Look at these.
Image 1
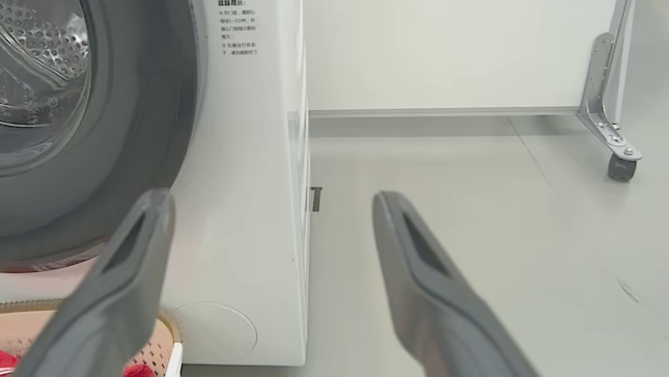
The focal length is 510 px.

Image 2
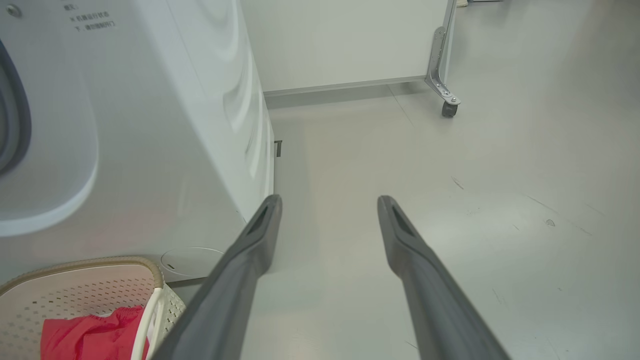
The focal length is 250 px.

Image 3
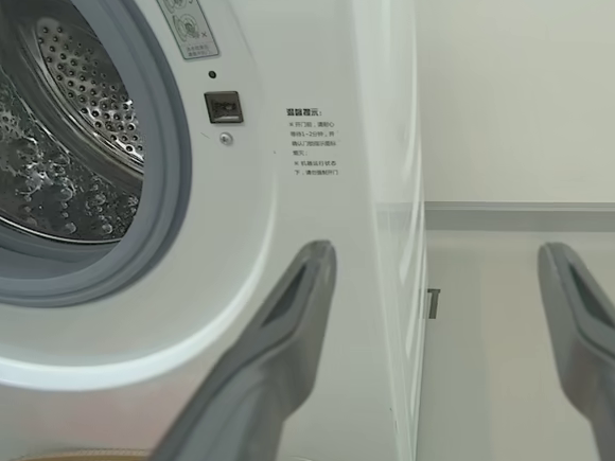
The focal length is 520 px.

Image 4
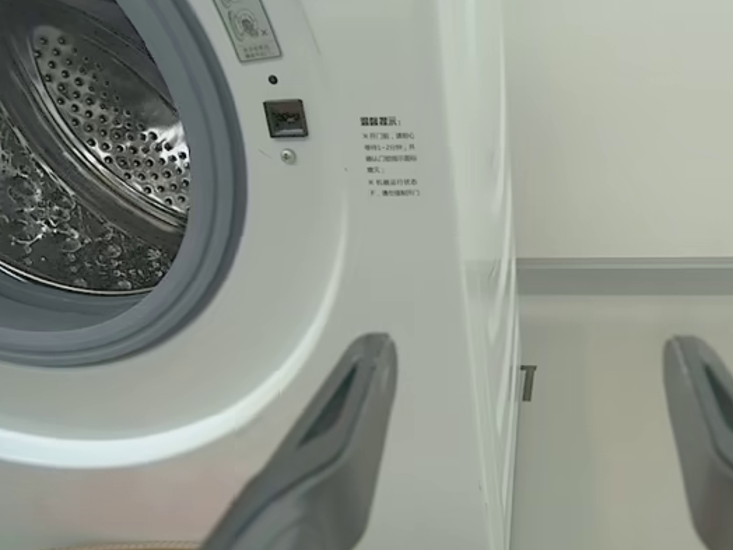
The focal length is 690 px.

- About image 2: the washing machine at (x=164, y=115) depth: 19.2 cm
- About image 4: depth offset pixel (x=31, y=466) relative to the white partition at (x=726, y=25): -25.7 cm
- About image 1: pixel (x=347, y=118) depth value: 110.5 cm
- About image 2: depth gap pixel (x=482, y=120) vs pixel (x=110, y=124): 48.6 cm
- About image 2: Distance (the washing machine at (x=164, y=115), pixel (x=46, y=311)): 37.3 cm
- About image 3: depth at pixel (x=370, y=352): 36.3 cm
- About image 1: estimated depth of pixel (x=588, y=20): 90.7 cm
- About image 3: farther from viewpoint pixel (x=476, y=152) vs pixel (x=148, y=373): pixel (x=476, y=152)
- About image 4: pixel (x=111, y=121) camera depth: 68.2 cm
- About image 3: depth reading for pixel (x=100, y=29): 29.3 cm
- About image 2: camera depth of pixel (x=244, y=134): 35.2 cm
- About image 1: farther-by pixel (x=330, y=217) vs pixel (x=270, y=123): 42.8 cm
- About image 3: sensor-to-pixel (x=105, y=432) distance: 46.3 cm
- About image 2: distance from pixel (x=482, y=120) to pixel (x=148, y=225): 79.4 cm
